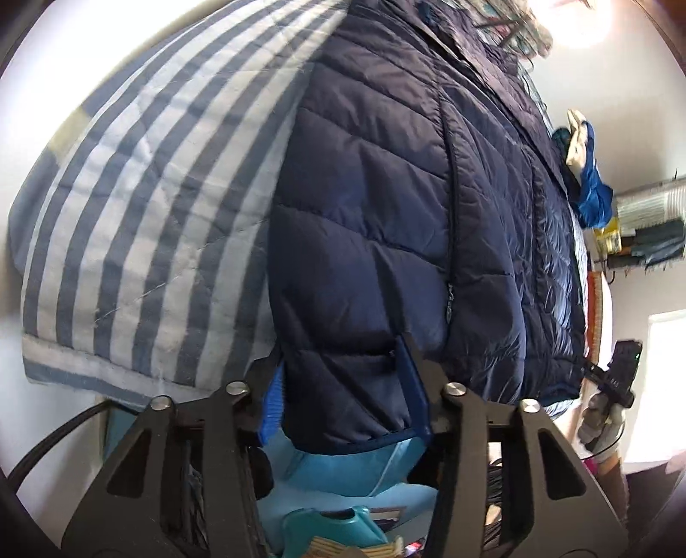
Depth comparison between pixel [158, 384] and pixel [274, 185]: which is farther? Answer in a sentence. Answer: It's pixel [274, 185].
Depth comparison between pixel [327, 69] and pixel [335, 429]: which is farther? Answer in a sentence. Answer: It's pixel [327, 69].
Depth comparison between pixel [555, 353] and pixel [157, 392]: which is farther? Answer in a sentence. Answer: It's pixel [555, 353].
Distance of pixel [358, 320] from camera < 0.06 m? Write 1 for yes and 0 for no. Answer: 0
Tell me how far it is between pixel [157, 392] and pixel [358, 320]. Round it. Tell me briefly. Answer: Close to 0.10 m.
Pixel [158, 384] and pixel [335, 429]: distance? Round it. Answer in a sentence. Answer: I get 0.08 m.
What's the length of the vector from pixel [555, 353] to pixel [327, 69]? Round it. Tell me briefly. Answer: Approximately 0.37 m.
